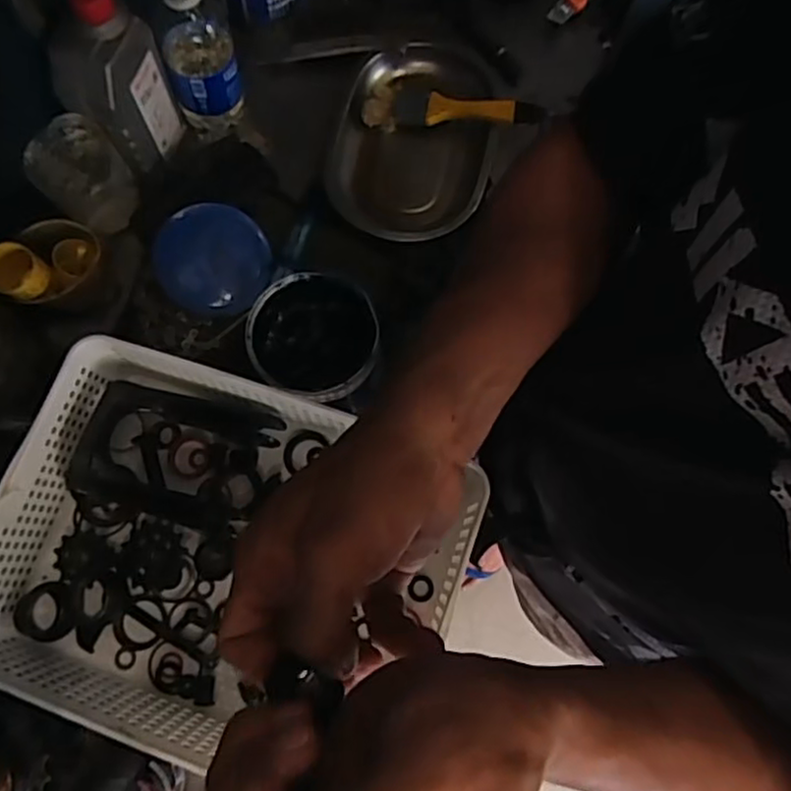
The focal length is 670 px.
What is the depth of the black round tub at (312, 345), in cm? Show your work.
Edge pixels: (244, 337), (380, 337)
True size: about 11.0 cm
Apparent size = 380 - 244 = 136 px
Depth = focal length * true size / apparent size = 670 * 11.0 / 136 = 54.2 cm
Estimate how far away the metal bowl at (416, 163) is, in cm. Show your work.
Edge pixels: (412, 43), (412, 243)
True size: about 19.5 cm
Apparent size = 243 - 43 = 200 px
Depth = focal length * true size / apparent size = 670 * 19.5 / 200 = 65.3 cm
